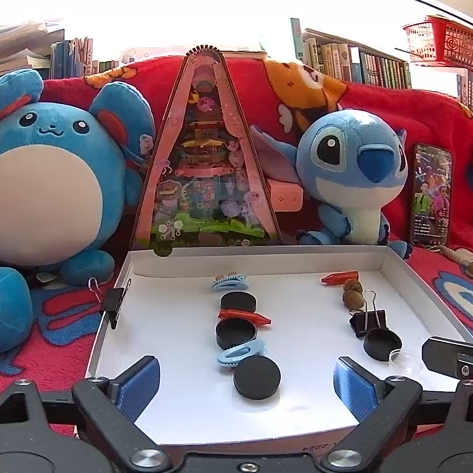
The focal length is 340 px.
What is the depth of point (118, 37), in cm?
46.7
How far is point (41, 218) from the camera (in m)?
0.268
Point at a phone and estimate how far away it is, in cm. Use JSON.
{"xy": [434, 161], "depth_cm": 45.1}
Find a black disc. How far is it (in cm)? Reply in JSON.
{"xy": [256, 377], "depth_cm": 22.9}
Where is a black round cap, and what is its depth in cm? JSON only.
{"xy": [234, 332], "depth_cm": 26.7}
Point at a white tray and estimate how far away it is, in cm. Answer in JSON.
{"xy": [169, 310], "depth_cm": 30.4}
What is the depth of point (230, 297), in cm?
31.7
